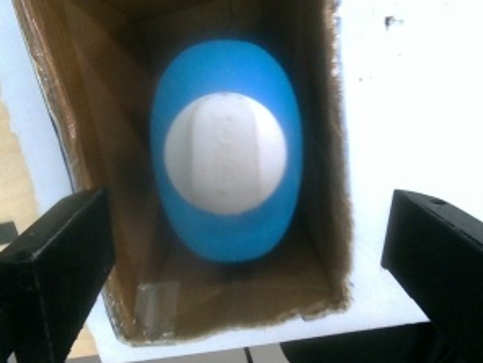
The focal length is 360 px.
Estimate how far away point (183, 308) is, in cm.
16.1
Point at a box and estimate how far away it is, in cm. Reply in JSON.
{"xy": [105, 44], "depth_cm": 17.6}
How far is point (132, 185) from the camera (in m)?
0.185
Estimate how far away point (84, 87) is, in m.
0.144
